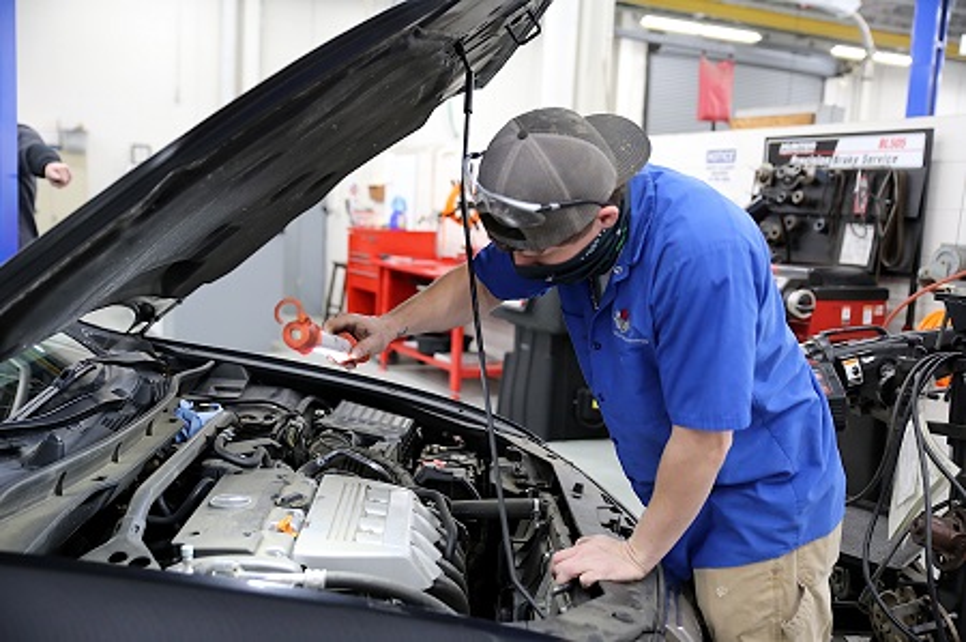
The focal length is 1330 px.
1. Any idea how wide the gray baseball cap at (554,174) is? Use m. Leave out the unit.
0.18
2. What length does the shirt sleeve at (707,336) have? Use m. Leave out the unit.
0.26
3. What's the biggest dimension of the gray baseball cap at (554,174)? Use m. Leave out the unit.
0.26
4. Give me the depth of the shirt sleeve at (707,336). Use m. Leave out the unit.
1.90
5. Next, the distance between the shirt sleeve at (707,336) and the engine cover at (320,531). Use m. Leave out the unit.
0.62
